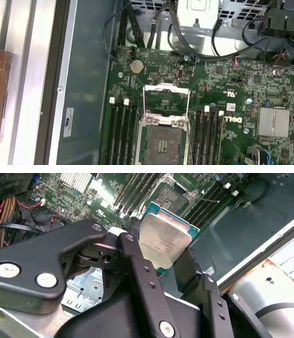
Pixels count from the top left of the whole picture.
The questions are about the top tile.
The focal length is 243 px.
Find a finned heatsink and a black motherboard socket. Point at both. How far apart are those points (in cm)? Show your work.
Finned heatsink: at (273, 122), depth ~ 35.1 cm
Black motherboard socket: at (162, 142), depth ~ 35.5 cm
Difference in the image plane ~ 16.4 cm
Depth difference = 35.5 - 35.1 = 0.4 cm
Distance = sqrt(difference in the image plane**2 + depth difference**2) = sqrt(16.4**2 + 0.4**2) = 16.4 cm
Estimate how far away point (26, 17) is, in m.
0.384
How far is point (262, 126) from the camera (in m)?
0.353
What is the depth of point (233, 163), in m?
0.357
